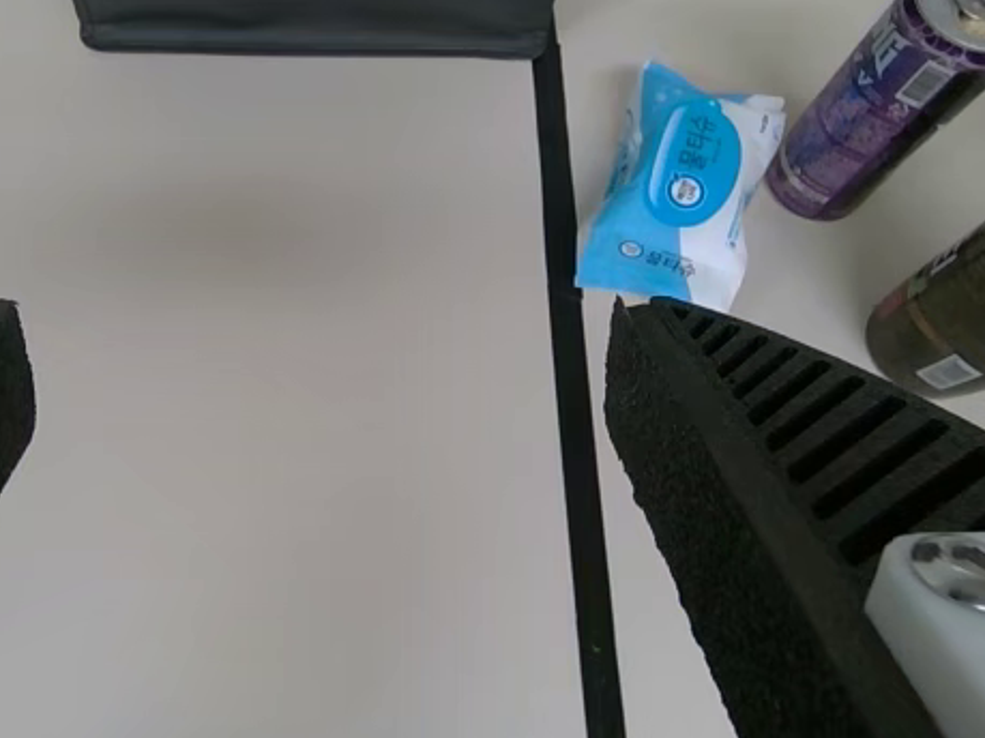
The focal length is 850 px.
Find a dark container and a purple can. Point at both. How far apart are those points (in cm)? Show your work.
Dark container: at (975, 310), depth ≈ 38.2 cm
Purple can: at (887, 99), depth ≈ 41.1 cm
Offset across the image ≈ 10.5 cm
Depth offset = 41.1 - 38.2 = 2.9 cm
Distance = √(offset across the image² + depth offset²) = √(10.5² + 2.9²) = 10.9 cm
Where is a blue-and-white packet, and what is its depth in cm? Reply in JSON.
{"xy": [683, 194], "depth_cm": 44.3}
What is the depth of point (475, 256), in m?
0.487
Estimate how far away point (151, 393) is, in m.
0.450
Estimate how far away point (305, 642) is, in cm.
39.9
